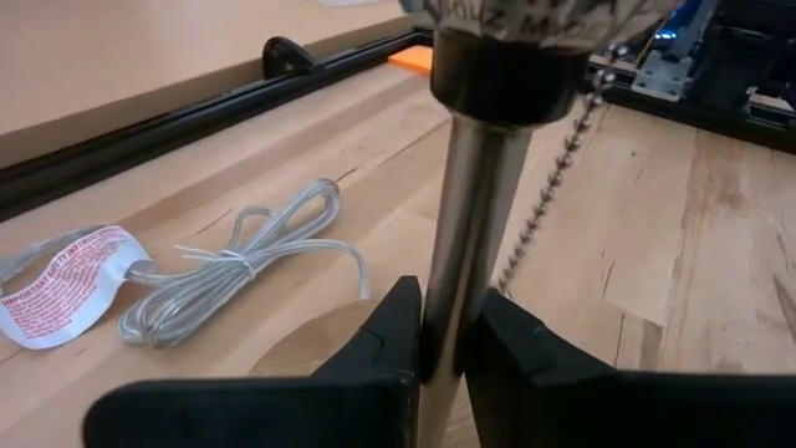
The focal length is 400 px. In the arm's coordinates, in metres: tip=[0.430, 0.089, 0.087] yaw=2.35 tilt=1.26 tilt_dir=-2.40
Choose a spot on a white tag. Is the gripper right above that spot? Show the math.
White tag: pixel (62, 289)
Where the gripper would land: below the picture
Error right in the picture ≈ -0.169 m
Error up in the picture ≈ 0.061 m
Picture right, in the arm's axes = (cos(yaw), sin(yaw)) = (cos(2.35), sin(2.35)) = (-0.703, 0.711)
Picture up, in the arm's axes = (-sin(yaw), cos(yaw)) = (-0.711, -0.703)
Move = error right × picture right + error up × picture up = -0.169 × (-0.703, 0.711) + 0.061 × (-0.711, -0.703) = (0.075, -0.163) m
New position = tip + move = (0.430, 0.089) + (0.075, -0.163) = (0.505, -0.074) m
Distance to move = √(0.075² + (-0.163)²) = 0.179 m
Lined up (within 0.02 m)? 0.179 ≥ 0.02, so no
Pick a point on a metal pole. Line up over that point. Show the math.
Metal pole: pixel (450, 286)
Where the gripper would land: below the picture
Error right in the picture ≈ -0.004 m
Error up in the picture ≈ -0.024 m, after correcting for the viewing angle (in raw pixels, the point is above the landing spot)
Picture right, in the arm's axes = (cos(yaw), sin(yaw)) = (cos(2.35), sin(2.35)) = (-0.703, 0.711)
Picture up, in the arm's axes = (-sin(yaw), cos(yaw)) = (-0.711, -0.703)
Move = error right × picture right + error up × picture up = -0.004 × (-0.703, 0.711) + (-0.024) × (-0.711, -0.703) = (0.020, 0.014) m
New position = tip + move = (0.430, 0.089) + (0.020, 0.014) = (0.450, 0.103) m
Distance to move = √(0.020² + 0.014²) = 0.024 m
Already lined up (within 0.02 m)? 0.024 ≥ 0.02, so no
